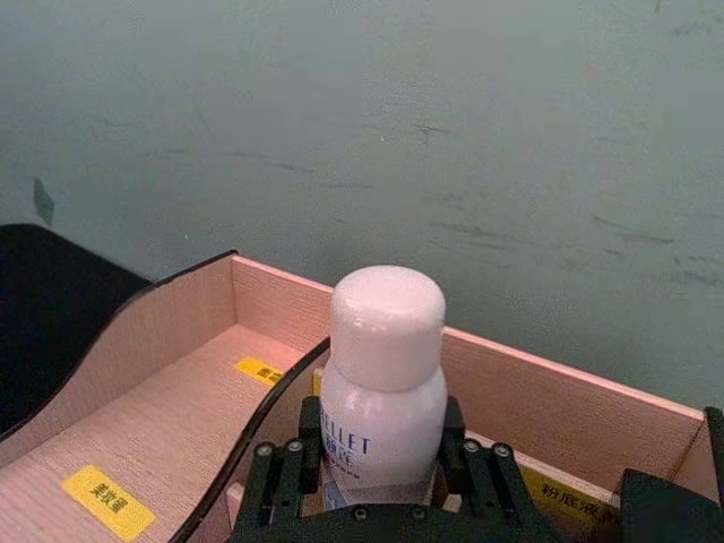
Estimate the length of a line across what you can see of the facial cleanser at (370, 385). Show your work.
True span ≈ 3.8 cm
Endpoints: (321, 387), (444, 384)
Span in the image = sqrt((444 - 321)^2 + (387 - 384)^2) = 123 px
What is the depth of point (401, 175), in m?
0.304
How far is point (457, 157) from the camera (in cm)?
27.7
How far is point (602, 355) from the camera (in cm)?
27.1
